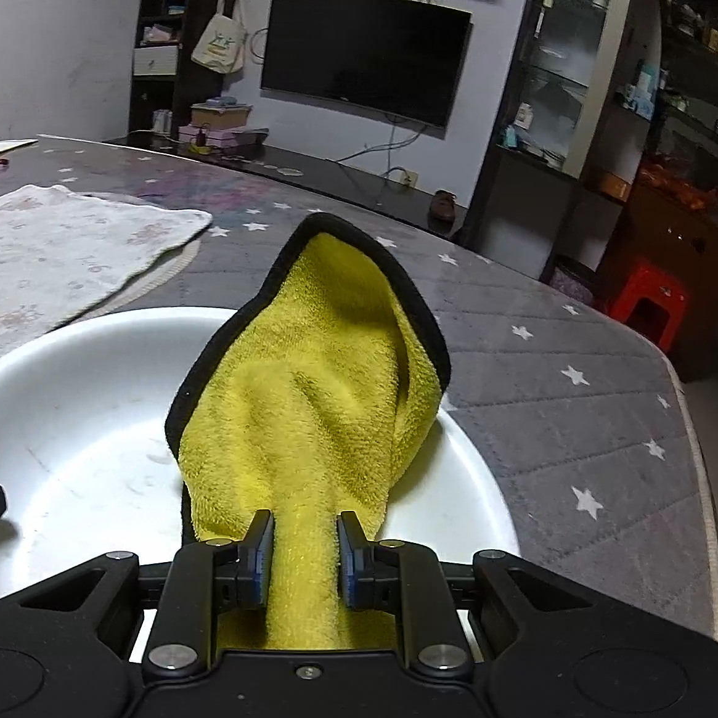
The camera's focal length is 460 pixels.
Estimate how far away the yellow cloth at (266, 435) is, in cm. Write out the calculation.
Real size ~ 8.1 cm
Edges: (189, 421), (408, 463)
Size in the image = sqrt((408 - 189)**2 + (463 - 421)**2) = 223 px
Depth = focal length * real size / size in the image = 460 * 8.1 / 223 = 16.7 cm
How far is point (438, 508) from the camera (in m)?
0.17
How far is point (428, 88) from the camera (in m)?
1.70
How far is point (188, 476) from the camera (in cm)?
15.4
